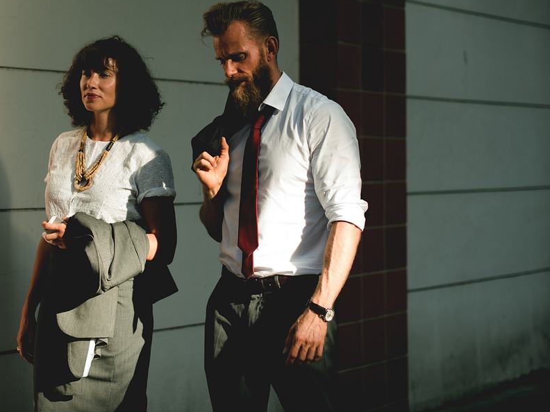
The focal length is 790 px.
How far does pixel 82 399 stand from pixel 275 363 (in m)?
0.68

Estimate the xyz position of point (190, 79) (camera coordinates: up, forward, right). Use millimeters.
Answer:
(653, 4054, -435)

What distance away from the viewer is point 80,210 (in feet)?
8.82

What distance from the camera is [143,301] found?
110 inches

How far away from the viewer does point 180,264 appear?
13.2 feet

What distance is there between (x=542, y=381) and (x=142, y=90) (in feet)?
13.5

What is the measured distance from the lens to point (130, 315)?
2.74 metres

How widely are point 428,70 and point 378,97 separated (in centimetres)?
76

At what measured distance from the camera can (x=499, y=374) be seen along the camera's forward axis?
5.62 metres

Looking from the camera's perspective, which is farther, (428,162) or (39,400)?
(428,162)

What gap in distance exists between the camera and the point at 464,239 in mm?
5411

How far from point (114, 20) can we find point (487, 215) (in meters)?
3.03

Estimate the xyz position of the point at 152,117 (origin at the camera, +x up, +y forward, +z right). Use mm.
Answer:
(329, 2916, -456)

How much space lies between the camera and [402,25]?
4.69 m

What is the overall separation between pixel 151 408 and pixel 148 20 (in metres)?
1.94

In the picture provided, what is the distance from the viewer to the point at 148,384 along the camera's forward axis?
12.9 ft

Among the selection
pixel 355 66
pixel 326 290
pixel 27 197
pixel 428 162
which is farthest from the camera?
pixel 428 162

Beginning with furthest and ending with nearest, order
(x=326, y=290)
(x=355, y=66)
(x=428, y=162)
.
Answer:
(x=428, y=162) > (x=355, y=66) > (x=326, y=290)

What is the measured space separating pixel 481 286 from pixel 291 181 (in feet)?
11.0

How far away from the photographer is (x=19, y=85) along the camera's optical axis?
3488 mm

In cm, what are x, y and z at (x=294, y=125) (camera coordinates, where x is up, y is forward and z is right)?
(26, 255, 6)

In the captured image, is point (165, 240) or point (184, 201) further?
point (184, 201)

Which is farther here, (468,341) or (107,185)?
(468,341)
